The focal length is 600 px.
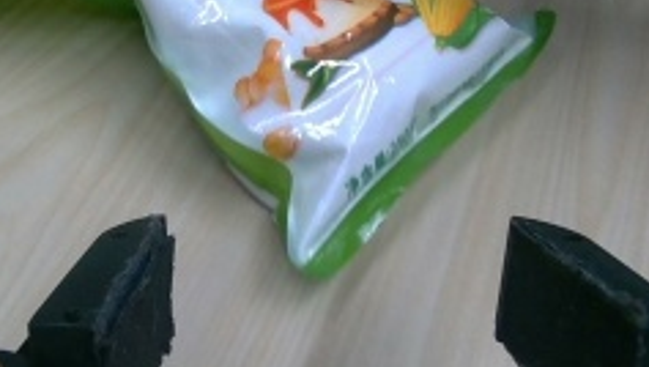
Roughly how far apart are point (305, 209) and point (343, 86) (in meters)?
0.038

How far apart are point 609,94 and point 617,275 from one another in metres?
0.187

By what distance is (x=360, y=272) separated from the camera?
177 millimetres

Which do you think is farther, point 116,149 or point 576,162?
point 576,162

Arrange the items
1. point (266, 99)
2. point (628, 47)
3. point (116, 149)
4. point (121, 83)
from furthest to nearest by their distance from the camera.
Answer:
1. point (628, 47)
2. point (121, 83)
3. point (116, 149)
4. point (266, 99)

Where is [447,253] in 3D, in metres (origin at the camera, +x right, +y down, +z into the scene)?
(0.038, 0.022, 0.186)

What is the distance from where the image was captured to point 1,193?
180 millimetres

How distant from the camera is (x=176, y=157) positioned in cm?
19.8

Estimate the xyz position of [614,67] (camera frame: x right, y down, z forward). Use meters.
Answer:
(0.119, -0.048, 0.257)

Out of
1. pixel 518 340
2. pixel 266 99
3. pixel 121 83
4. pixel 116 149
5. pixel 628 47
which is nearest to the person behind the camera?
pixel 518 340

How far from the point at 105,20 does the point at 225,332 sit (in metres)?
0.147

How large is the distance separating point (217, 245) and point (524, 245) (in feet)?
0.349

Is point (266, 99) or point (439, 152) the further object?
point (439, 152)

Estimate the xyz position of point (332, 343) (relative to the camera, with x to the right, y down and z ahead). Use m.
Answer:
(0.002, 0.044, 0.161)

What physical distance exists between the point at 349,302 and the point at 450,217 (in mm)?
47

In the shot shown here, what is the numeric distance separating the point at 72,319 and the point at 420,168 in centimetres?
14.0

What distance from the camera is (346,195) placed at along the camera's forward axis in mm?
171

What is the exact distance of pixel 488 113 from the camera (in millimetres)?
229

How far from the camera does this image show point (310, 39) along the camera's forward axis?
6.89 inches

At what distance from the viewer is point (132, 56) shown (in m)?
0.227

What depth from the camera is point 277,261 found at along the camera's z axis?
17.6 cm

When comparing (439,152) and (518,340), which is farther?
(439,152)

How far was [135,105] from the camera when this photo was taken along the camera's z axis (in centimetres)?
21.1
